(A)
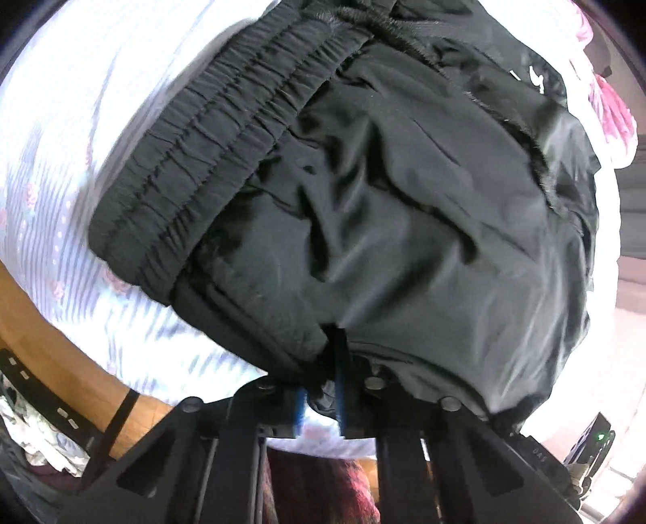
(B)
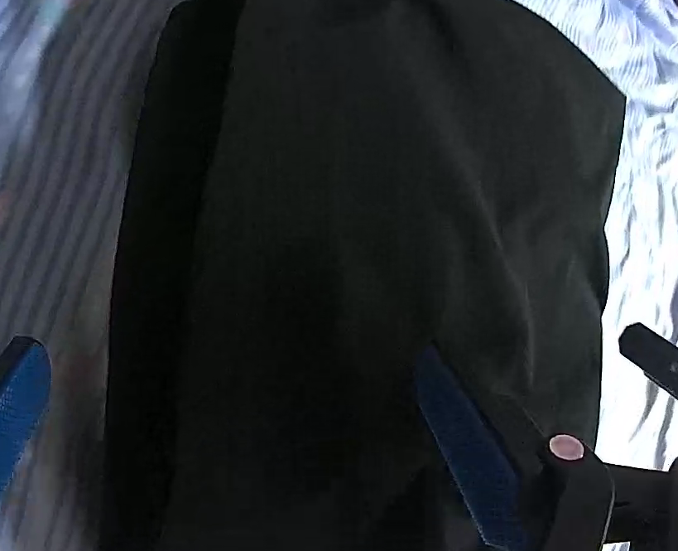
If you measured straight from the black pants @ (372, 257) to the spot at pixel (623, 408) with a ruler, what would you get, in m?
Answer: 0.320 m or so.
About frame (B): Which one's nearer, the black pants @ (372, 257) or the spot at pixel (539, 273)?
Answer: Looks like the black pants @ (372, 257).
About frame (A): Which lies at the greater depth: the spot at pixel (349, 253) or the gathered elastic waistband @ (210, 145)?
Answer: Looks like the spot at pixel (349, 253).
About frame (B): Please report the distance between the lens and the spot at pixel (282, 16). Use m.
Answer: Estimated at 0.147 m.
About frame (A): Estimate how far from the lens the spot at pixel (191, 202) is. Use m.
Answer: It's 0.084 m away.
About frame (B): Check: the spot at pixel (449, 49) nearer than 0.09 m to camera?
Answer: Nope.
